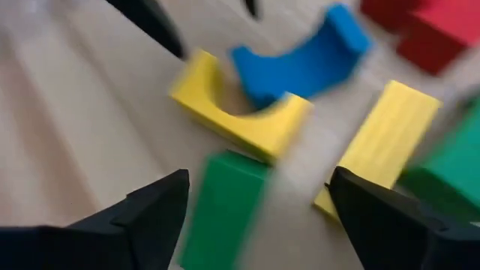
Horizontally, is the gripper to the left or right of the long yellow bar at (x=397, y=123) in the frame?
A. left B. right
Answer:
A. left
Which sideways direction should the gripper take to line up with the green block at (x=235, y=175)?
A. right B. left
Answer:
B. left
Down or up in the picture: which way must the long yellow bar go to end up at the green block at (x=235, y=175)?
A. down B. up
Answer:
A. down
